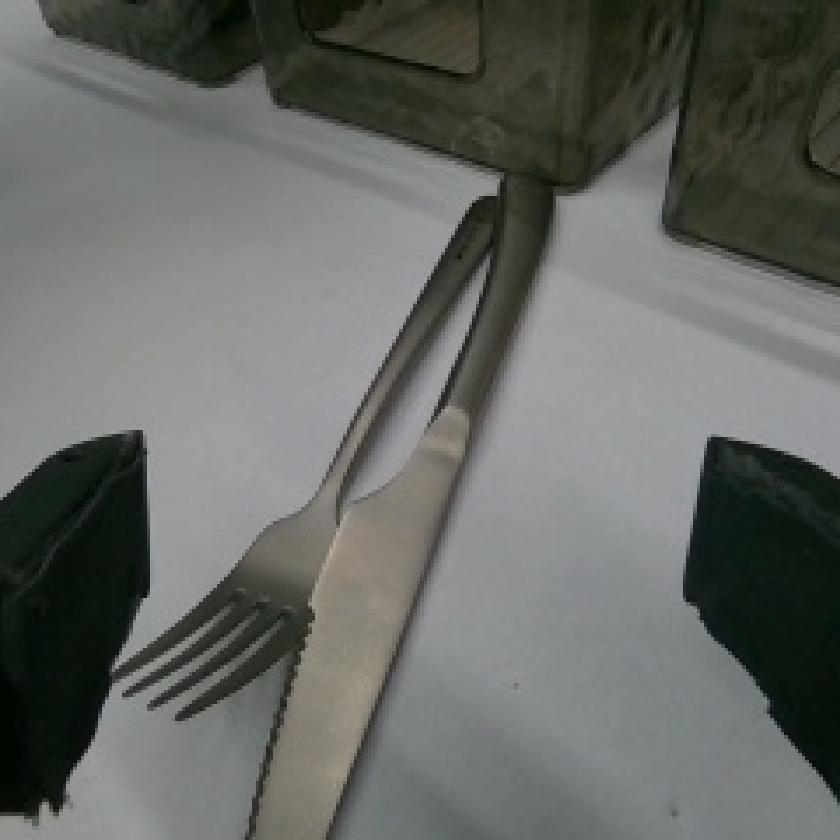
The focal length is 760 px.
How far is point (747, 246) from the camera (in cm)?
20.7
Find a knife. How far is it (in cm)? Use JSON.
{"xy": [372, 579], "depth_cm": 16.3}
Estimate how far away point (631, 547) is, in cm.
15.9
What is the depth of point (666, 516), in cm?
16.2
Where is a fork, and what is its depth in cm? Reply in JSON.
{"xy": [253, 614], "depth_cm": 16.2}
